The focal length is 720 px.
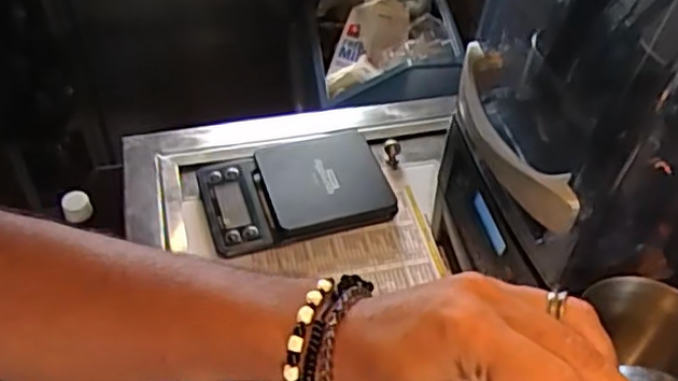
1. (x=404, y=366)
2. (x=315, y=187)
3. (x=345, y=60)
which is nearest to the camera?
(x=404, y=366)

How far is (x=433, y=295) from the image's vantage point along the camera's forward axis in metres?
0.324

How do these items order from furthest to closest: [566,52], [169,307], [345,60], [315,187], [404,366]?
1. [345,60]
2. [315,187]
3. [566,52]
4. [169,307]
5. [404,366]

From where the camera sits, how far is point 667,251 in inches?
20.84

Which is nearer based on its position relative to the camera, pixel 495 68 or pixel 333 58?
pixel 495 68

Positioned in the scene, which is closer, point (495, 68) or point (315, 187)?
point (495, 68)

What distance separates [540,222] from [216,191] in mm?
383

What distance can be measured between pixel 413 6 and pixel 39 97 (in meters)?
0.724

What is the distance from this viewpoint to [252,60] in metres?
1.747

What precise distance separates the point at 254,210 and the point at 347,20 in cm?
62.6

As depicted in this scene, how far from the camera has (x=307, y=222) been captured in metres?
0.732

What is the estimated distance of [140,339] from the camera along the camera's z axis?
353 mm

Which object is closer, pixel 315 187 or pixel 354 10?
pixel 315 187

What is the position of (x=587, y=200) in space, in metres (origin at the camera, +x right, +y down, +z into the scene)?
(0.161, 0.007, 0.470)

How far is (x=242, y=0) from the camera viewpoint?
1.582 meters

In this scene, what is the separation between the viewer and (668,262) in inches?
21.00

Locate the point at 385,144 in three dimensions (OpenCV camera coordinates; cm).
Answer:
(5.4, -5.3, 83.7)

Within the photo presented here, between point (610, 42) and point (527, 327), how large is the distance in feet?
1.455

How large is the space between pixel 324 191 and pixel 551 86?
25.5 cm

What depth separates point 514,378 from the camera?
0.289 m

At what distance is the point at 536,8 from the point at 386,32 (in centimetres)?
25.4

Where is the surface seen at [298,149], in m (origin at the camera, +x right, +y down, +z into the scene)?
(-0.044, -0.046, 0.796)

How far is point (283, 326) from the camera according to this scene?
342 mm
